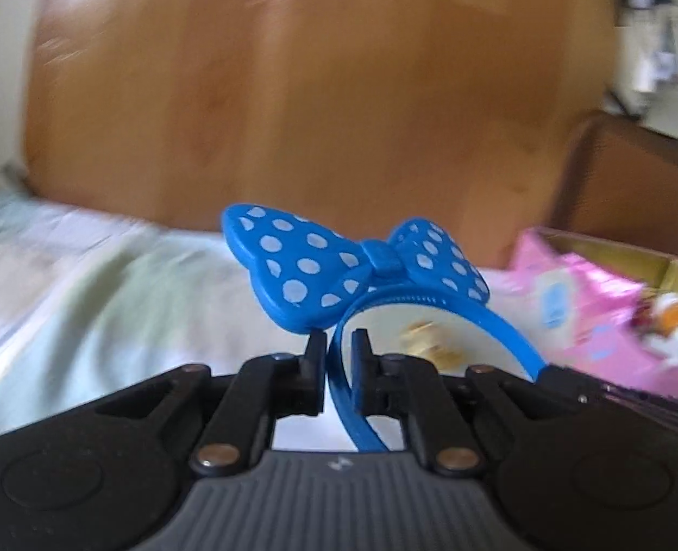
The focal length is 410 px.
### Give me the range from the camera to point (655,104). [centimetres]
I'd estimate 42.8 centimetres.

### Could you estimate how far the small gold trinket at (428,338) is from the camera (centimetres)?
The camera is 30.0 centimetres from the small gold trinket at (428,338).

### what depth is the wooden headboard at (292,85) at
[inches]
Roughly 15.7 inches from the viewpoint.

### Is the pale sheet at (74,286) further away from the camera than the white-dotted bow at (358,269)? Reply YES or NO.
YES

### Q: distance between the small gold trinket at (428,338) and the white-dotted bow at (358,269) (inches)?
The distance is about 5.5 inches.

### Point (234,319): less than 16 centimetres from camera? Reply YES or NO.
NO

